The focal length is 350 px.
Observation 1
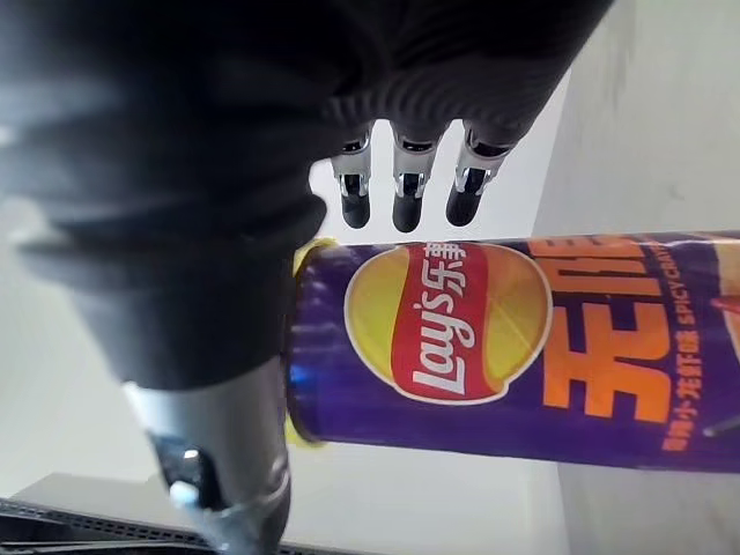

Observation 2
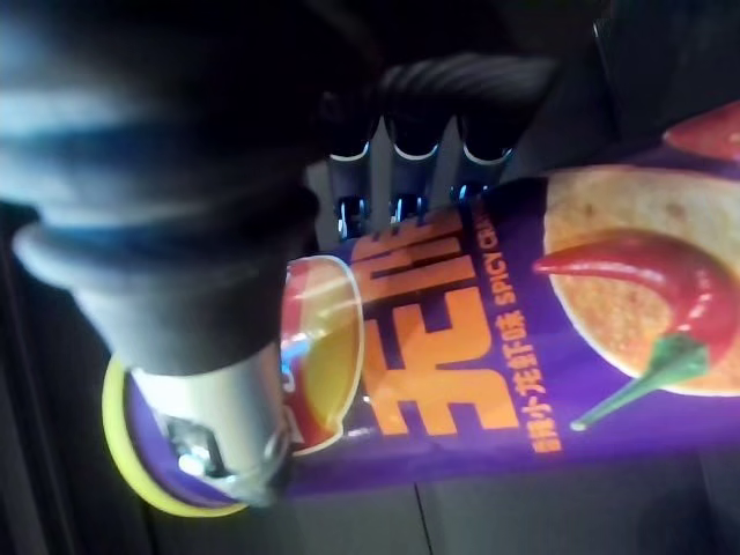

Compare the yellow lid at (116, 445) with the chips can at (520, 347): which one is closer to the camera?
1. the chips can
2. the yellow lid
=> 1.
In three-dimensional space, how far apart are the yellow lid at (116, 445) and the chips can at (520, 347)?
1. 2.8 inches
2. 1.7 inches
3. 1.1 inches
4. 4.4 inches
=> 4.
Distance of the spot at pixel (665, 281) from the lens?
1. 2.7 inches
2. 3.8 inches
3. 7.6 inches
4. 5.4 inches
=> 1.
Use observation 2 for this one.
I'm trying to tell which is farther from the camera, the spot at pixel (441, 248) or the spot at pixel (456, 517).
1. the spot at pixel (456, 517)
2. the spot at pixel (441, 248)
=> 1.
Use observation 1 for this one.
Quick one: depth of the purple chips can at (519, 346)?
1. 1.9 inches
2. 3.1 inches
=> 2.
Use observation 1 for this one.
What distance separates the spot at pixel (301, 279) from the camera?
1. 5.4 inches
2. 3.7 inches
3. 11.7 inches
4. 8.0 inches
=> 2.
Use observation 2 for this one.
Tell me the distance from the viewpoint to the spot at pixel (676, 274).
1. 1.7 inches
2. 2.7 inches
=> 2.
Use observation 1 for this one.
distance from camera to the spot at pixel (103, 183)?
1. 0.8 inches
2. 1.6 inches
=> 2.
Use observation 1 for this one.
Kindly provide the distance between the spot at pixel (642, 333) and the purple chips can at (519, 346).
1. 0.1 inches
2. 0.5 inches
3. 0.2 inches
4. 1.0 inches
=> 4.
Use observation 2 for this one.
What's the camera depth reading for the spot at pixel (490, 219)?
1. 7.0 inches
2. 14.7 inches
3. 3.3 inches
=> 3.
